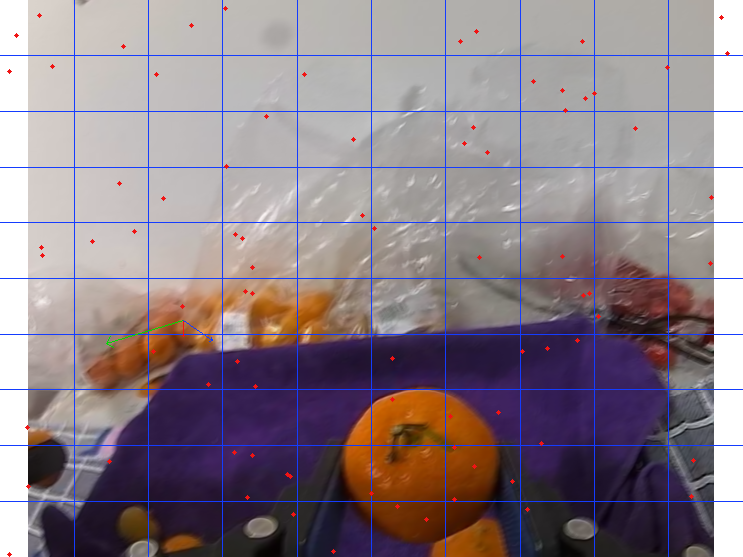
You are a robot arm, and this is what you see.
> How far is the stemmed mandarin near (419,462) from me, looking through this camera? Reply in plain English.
88 mm or so.
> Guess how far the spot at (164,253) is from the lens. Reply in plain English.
Looks like 465 mm.
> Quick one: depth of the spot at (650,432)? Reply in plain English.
Depth: 152 mm.
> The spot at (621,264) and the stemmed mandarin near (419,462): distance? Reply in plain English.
The distance is about 299 mm.
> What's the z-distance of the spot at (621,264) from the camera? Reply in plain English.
That's 301 mm.
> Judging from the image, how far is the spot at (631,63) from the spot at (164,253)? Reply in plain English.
I get 558 mm.
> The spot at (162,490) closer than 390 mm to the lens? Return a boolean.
true
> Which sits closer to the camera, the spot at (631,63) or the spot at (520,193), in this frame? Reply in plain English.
I'd say the spot at (520,193).
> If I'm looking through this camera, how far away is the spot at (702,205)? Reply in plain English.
The camera is 271 mm from the spot at (702,205).
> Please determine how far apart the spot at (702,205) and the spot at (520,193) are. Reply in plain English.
Roughly 205 mm in a straight line.
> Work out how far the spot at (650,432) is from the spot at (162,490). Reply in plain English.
I'd say 298 mm.
